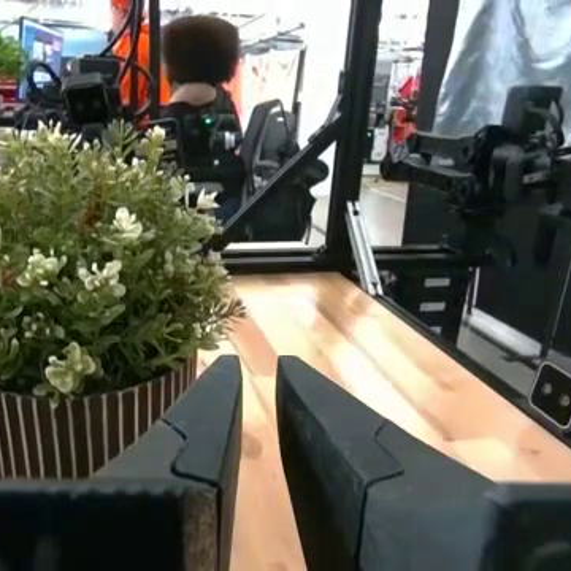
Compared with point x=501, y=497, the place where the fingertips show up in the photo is higher.
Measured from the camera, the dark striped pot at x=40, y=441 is 0.24 metres away.
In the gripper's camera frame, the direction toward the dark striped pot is down.
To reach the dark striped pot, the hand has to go left.
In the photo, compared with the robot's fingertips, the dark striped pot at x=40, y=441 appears lower.
